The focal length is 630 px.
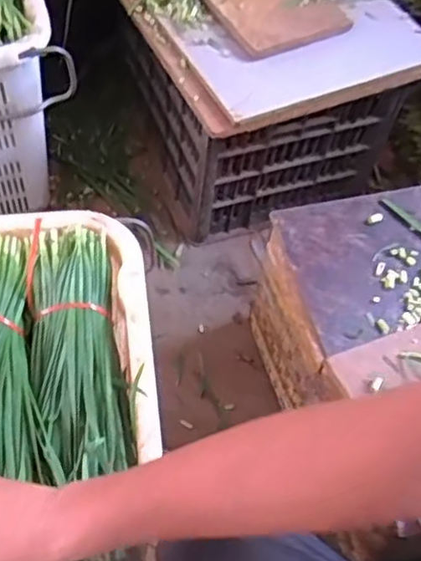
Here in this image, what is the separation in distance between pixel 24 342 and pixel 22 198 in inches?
20.90

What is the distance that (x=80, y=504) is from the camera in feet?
1.31

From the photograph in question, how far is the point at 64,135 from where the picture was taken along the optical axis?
129.0 centimetres

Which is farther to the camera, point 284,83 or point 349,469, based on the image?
point 284,83

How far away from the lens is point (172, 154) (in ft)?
3.85

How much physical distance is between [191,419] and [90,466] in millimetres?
414

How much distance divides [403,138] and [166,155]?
41.6 centimetres

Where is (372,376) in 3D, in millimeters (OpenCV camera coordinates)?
(175, 109, 718)

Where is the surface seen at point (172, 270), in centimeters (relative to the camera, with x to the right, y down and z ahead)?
(-6.8, -1.3, 112.0)

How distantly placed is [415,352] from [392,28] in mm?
525

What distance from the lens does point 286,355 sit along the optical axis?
0.92 m

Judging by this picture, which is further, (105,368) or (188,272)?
(188,272)

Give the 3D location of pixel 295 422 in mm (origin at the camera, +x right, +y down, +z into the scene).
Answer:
(52, 89, 391)

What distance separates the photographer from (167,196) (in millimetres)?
1236

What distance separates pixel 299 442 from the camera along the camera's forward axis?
0.38m

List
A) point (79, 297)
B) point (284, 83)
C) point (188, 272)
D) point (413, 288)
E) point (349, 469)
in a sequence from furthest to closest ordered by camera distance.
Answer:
point (188, 272) → point (284, 83) → point (413, 288) → point (79, 297) → point (349, 469)

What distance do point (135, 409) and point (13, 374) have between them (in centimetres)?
12.8

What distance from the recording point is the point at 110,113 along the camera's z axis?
4.324 ft

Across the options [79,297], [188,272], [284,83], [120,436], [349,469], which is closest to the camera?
[349,469]

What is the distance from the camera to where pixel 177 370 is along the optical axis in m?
1.00

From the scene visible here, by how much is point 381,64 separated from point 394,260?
1.113ft

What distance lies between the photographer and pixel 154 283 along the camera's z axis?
1.09 metres

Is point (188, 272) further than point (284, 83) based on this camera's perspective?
Yes
